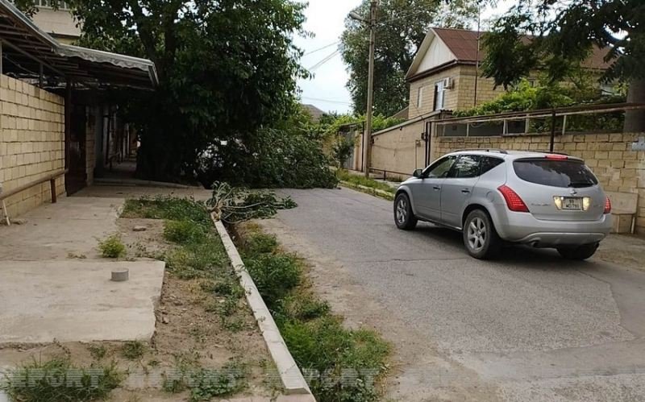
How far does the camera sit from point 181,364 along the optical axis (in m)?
3.71

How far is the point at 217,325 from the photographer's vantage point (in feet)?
15.1

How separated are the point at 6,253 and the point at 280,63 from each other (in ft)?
38.7

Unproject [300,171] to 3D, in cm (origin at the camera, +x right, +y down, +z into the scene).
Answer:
(-83, -112, 2061)

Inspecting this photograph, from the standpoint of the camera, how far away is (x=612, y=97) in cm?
1574

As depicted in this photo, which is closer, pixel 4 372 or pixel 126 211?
pixel 4 372

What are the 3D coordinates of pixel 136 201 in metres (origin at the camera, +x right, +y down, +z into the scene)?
(-4.27, 0.02, 12.65)

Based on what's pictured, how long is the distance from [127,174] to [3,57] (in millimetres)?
9747

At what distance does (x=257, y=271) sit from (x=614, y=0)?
8.56 metres

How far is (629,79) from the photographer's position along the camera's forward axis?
9.95 meters

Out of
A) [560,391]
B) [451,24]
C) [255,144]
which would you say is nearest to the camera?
[560,391]

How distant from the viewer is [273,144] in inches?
814

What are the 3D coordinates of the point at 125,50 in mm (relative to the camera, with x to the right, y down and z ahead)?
(-6124, -4684, 17094)

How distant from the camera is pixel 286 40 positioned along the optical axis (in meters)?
17.4

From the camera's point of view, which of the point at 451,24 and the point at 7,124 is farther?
the point at 451,24

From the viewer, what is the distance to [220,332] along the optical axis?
175 inches

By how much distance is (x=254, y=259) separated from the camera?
792 cm

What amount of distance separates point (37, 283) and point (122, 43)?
13502 millimetres

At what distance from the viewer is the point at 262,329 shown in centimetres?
452

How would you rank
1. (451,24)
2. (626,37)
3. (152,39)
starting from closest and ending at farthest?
(626,37), (152,39), (451,24)

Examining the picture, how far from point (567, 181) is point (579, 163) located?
559 millimetres

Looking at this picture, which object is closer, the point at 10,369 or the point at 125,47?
the point at 10,369

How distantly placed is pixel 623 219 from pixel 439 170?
4258 mm
